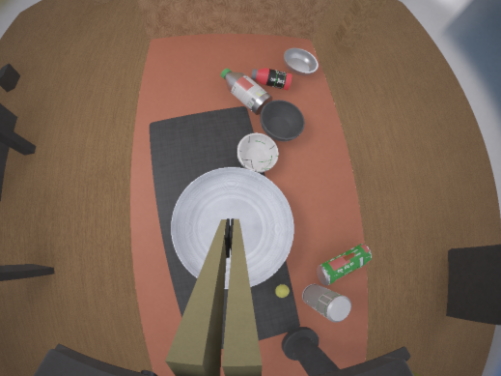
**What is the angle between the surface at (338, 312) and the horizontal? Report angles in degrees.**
0°

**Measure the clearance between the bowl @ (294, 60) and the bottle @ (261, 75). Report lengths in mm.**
28 mm

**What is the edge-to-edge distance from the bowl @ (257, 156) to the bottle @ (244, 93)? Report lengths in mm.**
61 mm

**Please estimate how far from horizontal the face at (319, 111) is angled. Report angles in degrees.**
0°

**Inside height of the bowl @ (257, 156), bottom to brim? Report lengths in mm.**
31 mm

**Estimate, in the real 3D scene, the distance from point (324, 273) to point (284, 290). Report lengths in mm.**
95 mm

